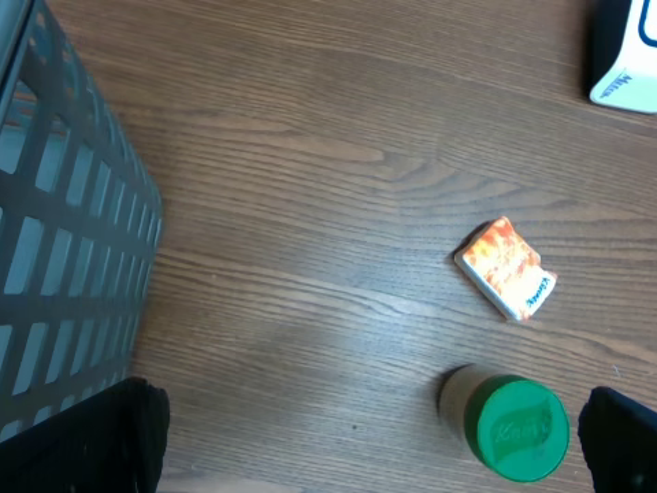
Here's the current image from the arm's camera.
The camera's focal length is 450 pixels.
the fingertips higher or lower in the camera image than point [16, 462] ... Higher
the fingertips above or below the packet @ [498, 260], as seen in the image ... Below
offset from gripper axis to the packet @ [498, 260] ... Right: 11 cm, down: 10 cm
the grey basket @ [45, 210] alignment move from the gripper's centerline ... Left: 11 cm, up: 1 cm
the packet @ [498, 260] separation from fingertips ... 29 cm
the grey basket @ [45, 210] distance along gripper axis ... 8 cm
